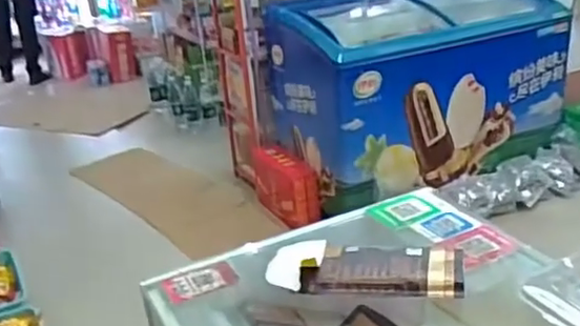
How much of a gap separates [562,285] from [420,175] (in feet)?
6.692

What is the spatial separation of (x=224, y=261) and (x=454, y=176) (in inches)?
80.77

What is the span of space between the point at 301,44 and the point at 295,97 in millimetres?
285

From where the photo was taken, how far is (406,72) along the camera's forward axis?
2.459 meters

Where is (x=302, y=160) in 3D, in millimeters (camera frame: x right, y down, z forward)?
(57, -9, 2730)

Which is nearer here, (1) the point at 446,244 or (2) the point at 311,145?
(1) the point at 446,244

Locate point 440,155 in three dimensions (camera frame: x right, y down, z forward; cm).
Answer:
(64.4, -3.3, 271.3)

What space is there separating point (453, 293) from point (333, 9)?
7.474 feet

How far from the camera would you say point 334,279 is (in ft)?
2.656

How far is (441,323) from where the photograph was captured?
116.7 centimetres

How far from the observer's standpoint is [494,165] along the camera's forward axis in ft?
9.332

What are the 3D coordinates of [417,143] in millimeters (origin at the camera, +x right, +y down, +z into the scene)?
(526, -79, 2624)

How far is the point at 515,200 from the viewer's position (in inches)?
107.60

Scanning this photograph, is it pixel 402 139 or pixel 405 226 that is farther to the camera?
pixel 402 139

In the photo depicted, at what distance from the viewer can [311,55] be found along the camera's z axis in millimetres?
2397

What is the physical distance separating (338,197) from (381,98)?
450mm

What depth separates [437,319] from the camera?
1167 millimetres

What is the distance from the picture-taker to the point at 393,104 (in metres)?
2.500

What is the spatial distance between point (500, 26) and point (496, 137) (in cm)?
47.7

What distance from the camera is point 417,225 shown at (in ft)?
3.110

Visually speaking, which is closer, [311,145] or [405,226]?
[405,226]
